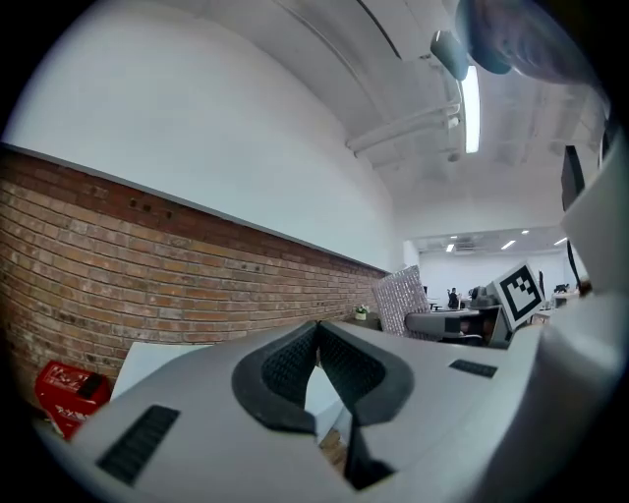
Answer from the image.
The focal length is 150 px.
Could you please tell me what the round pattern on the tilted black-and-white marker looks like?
The pattern on the marker is actually square and blocky, not round.

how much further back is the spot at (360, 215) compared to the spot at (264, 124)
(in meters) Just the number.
0.87

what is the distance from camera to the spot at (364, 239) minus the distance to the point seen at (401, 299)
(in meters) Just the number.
1.45

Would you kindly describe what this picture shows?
A fisheye view past a gripper's dark fingers shows an indoor workspace with a brick and white wall, a red object at the lower left, a black-and-white square marker on the right, and desks in the background.

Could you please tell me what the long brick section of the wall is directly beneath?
A plain white upper wall section.

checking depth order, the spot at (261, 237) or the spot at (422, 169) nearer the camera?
spot at (261, 237)

